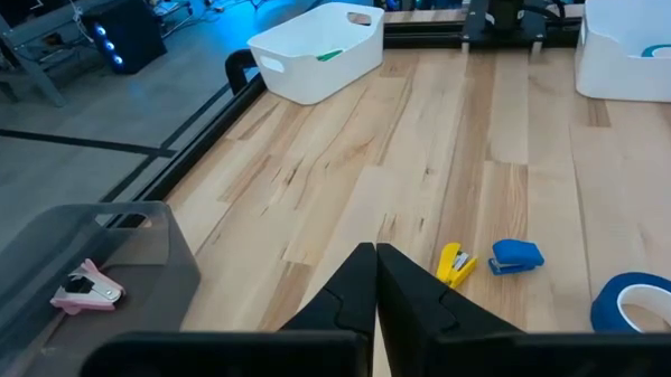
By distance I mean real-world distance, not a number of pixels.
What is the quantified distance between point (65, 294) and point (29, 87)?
142.72 inches

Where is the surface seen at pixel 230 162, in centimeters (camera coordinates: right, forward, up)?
(-13.8, 47.9, 3.4)

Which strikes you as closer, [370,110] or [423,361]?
[423,361]

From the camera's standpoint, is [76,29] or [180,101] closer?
[180,101]

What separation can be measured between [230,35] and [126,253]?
11.646ft

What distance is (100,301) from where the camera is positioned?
32.4cm

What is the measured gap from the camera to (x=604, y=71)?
1.388ft

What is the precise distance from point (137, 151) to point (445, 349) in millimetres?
2465

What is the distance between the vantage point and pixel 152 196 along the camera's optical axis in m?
0.436

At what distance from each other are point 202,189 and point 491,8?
0.513m

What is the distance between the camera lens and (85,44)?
326.9 centimetres

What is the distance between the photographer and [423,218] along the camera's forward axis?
1.165 ft

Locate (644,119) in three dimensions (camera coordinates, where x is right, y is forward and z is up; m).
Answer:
(0.357, 0.408, 0.080)

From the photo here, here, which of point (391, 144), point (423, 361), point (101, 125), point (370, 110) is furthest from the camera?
point (101, 125)

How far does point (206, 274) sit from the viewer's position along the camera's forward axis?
0.349 m

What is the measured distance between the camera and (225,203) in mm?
421

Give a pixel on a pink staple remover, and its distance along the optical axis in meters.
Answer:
(84,286), 0.331 meters

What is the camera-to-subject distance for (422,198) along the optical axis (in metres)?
0.376
